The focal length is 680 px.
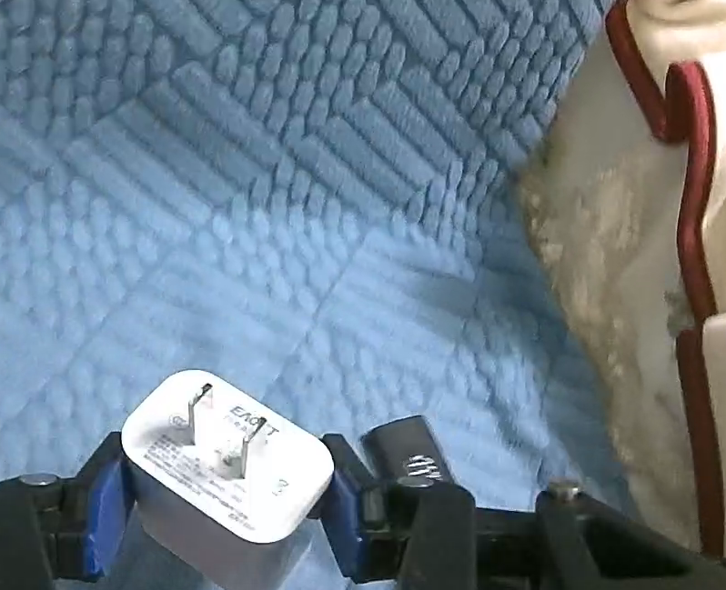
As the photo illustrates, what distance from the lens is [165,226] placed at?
0.258 m

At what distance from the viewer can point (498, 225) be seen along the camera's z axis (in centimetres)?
33.5

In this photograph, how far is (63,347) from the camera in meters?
0.209

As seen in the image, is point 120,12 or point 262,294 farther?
point 262,294

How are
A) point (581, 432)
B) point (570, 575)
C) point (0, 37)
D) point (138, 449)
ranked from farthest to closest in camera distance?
point (581, 432)
point (0, 37)
point (138, 449)
point (570, 575)

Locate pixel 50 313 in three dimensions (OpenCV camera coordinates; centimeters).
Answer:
(-10.4, 0.6, 21.4)

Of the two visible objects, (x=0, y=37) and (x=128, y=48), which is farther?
(x=128, y=48)

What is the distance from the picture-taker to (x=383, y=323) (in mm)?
278

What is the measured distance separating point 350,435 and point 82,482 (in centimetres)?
13.9

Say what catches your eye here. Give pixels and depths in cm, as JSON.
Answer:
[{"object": "blue textured quilted cover", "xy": [138, 85], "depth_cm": 22.4}]

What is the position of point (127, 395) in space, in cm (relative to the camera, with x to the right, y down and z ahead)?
(-7.4, 3.2, 20.9)

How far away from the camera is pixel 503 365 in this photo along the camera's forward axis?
0.942ft

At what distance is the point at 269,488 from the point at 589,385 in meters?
0.217

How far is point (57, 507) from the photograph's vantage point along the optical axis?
3.89 inches

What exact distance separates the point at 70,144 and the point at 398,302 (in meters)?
0.145

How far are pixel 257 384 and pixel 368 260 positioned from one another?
8.8 cm

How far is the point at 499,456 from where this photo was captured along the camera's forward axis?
10.27 inches

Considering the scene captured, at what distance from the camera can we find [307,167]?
0.921ft
